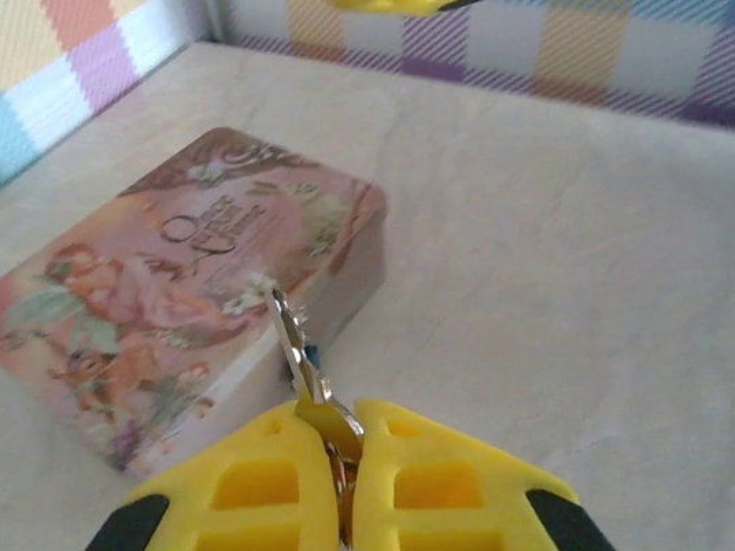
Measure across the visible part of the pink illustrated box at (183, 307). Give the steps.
Physical size ≈ 24.2 cm
Edges: (48, 403), (363, 181)
Size in pixels = √((363 − 48)² + (403 − 181)²) = 385 px
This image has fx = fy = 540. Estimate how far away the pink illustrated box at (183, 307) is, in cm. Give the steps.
Depth = focal length × physical size / size in pixels = 540 × 24.2 / 385 = 33.9 cm
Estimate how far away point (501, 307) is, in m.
0.413
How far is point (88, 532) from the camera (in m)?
0.318
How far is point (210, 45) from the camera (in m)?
0.770
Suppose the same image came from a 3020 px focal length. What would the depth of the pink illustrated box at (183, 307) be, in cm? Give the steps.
Depth = focal length × physical size / size in pixels = 3020 × 24.2 / 385 = 189.8 cm
